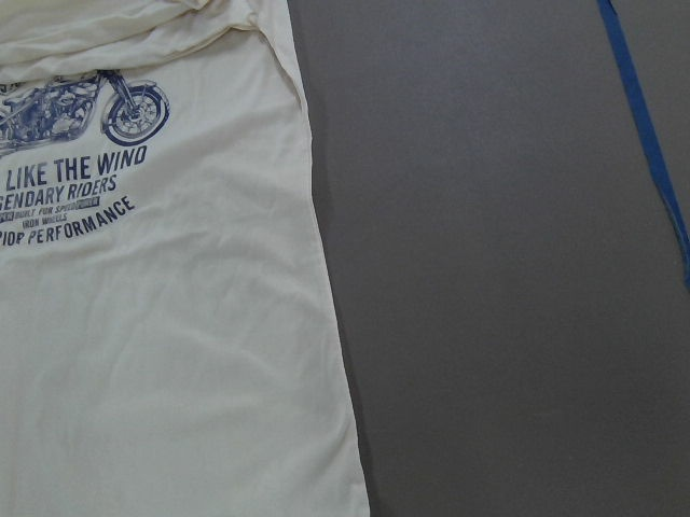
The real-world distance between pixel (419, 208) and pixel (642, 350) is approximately 14.9 cm.
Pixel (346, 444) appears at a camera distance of 28.3 cm.
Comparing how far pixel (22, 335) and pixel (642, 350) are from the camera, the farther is pixel (22, 335).
